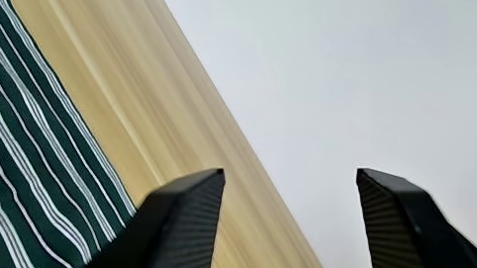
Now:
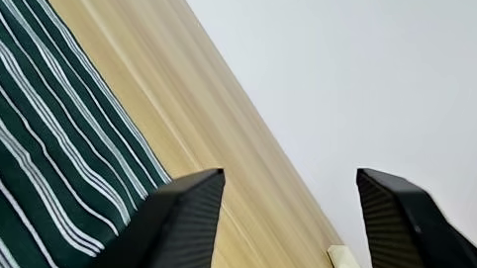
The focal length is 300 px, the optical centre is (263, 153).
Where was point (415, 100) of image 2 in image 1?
[394, 141]
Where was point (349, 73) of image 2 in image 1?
[332, 112]
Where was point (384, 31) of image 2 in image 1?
[365, 75]
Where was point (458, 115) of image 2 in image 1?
[436, 157]
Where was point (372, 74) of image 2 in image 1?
[354, 114]
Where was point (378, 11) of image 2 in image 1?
[360, 57]
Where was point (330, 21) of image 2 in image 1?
[315, 63]
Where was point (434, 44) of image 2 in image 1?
[413, 90]
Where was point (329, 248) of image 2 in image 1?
out of view
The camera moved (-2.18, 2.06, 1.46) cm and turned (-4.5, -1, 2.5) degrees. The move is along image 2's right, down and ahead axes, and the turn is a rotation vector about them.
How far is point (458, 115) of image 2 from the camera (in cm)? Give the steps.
In image 1: (436, 157)
Lens distortion: small
Without the rotation = (436, 157) rotated by (4.5, 1, -2.5) degrees = (443, 126)
Disparity in x = 443 − 458 = -15 px
Pixels from centre = 443 − 263 = 180 px
Depth = (focal length × move right − pixels from centre × move ahead) ÷ disparity = (300 × (-2.18) − 180 × 1.46) ÷ (-15) = (-654 − 262.8) ÷ (-15) = -916.8 ÷ (-15) = 61.1 cm
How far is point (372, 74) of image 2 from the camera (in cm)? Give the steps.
In image 1: (354, 114)
Lens distortion: small
Without the rotation = (354, 114) rotated by (4.5, 1, -2.5) degrees = (359, 85)
Disparity in x = 359 − 372 = -13 px
Pixels from centre = 359 − 263 = 96 px
Depth = (focal length × move right − pixels from centre × move ahead) ÷ disparity = (300 × (-2.18) − 96 × 1.46) ÷ (-13) = (-654 − 140.16) ÷ (-13) = -794.16 ÷ (-13) = 61.1 cm
